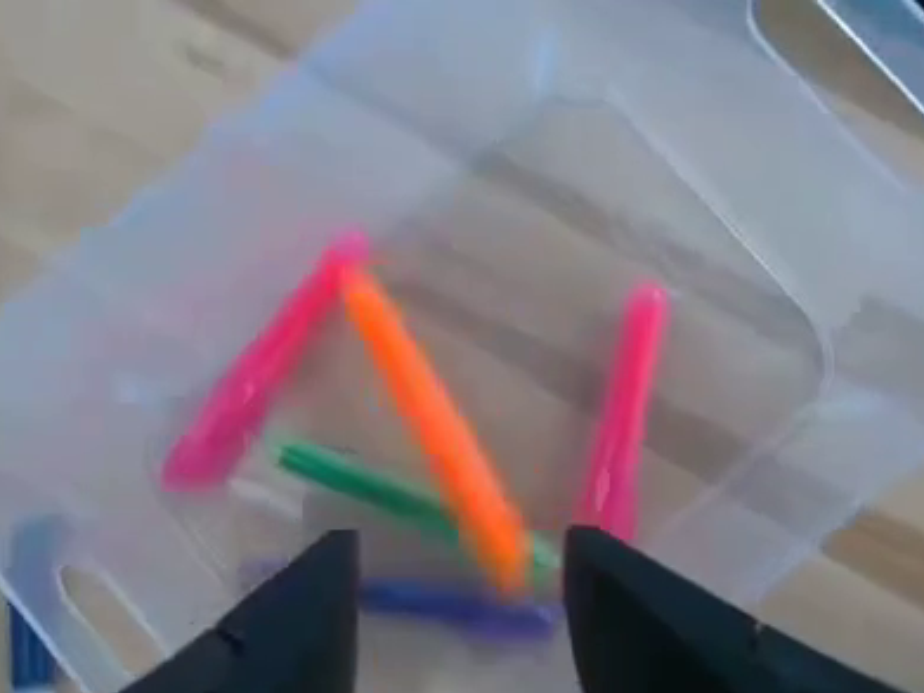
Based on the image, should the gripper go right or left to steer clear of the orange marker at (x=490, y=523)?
left

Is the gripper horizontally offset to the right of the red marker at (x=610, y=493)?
no

